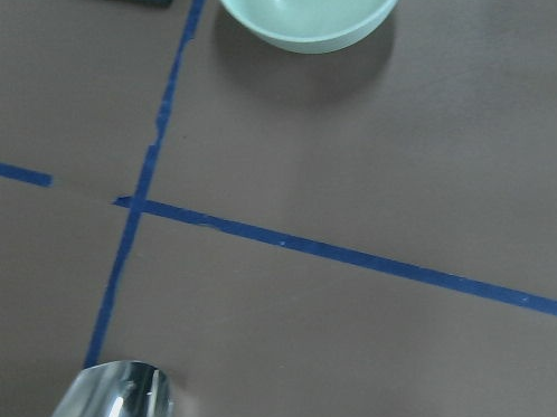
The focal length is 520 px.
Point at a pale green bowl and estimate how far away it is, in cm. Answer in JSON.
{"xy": [307, 8], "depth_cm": 37.8}
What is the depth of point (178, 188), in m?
0.380
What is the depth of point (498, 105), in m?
0.362
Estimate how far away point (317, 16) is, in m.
0.377
